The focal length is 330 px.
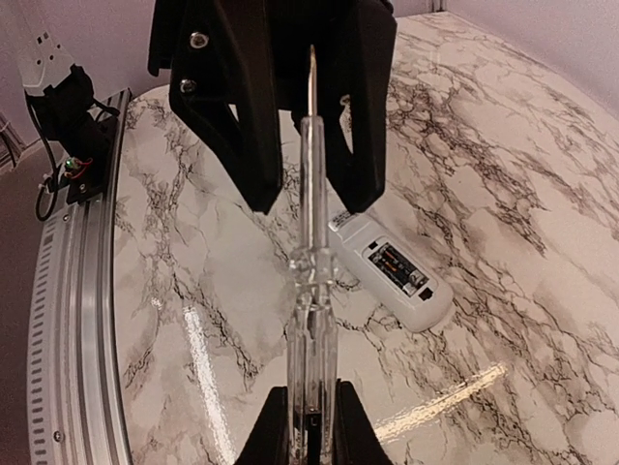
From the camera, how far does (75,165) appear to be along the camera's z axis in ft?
1.228

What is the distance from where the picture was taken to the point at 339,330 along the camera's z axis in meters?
0.239

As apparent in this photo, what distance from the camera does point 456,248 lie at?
0.262 metres

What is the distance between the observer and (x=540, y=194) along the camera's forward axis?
0.910 ft

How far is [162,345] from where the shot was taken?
0.252m

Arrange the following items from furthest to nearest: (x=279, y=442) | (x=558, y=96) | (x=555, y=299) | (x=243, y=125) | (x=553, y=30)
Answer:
(x=553, y=30) → (x=558, y=96) → (x=555, y=299) → (x=243, y=125) → (x=279, y=442)

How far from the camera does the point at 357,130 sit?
10.2cm

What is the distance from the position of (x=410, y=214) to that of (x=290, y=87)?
199mm

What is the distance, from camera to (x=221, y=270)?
11.27 inches

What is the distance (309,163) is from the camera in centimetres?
10.1

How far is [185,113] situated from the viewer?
0.386 ft

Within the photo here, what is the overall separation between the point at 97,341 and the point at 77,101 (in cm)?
30.4

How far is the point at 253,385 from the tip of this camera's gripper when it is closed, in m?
0.149

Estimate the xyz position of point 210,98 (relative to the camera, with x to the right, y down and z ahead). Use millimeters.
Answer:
(-36, -51, 120)

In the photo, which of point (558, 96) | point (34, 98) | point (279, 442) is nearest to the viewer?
point (279, 442)

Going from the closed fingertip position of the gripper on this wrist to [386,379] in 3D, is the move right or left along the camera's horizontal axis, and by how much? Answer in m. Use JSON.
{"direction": "right", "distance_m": 0.057}

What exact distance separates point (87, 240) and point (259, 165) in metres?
0.353

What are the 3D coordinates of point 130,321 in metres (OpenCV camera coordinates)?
(-0.156, 0.082, 0.269)

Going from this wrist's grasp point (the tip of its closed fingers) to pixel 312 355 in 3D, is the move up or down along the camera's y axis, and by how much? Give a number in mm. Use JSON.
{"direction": "up", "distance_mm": 17}

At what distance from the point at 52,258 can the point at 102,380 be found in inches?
7.46

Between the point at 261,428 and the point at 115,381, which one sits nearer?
the point at 261,428

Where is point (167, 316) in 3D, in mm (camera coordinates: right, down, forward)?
(-116, 74, 267)

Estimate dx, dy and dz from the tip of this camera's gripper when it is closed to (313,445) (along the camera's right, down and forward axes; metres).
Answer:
(0.001, 0.009, -0.013)

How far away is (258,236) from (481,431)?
242mm

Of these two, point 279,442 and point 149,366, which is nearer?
point 279,442

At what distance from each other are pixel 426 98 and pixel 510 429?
1.246 ft

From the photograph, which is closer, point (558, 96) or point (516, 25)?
point (558, 96)
